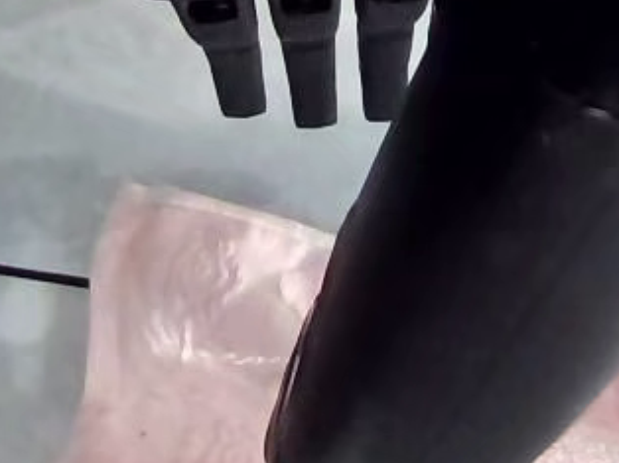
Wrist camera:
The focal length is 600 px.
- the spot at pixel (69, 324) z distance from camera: 0.344 m.
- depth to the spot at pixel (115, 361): 0.279 m.
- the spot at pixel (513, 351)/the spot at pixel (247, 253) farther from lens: The spot at pixel (247, 253).
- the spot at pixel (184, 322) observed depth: 0.270 m.
